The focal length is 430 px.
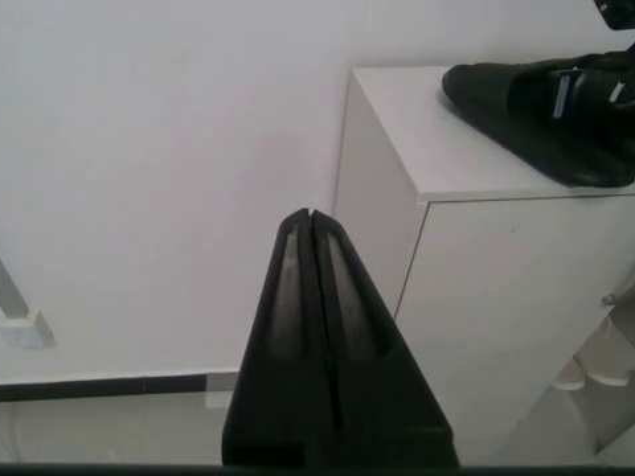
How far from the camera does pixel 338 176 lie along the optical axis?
0.643 metres

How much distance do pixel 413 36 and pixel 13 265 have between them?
0.686 m

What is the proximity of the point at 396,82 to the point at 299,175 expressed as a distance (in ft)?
0.626

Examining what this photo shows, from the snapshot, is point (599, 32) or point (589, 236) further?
point (599, 32)

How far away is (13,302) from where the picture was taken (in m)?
0.704

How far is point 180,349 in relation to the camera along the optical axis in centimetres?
87.3

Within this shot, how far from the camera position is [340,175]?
0.617 meters

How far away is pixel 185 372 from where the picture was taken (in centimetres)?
92.6

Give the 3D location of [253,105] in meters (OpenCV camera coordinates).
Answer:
(-0.084, -0.171, 0.555)

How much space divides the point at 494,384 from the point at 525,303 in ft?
0.555

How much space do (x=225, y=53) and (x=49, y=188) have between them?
1.044 ft

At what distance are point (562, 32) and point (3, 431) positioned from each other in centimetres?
122.5

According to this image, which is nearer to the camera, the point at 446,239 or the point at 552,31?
the point at 446,239

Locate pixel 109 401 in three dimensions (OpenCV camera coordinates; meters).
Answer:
(-0.470, 0.369, 0.931)

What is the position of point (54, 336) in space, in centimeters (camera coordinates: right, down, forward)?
(-51.1, 19.2, 79.3)

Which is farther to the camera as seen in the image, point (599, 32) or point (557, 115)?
point (599, 32)

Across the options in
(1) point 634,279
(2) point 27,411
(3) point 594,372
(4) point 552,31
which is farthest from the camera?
(2) point 27,411

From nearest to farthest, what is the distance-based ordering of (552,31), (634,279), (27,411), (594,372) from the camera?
(634,279) < (552,31) < (594,372) < (27,411)

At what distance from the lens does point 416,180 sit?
0.344 metres

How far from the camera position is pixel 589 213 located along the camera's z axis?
0.373m

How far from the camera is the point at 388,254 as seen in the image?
422 millimetres

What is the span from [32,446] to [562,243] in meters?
1.031

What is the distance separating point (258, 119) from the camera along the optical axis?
22.39 inches
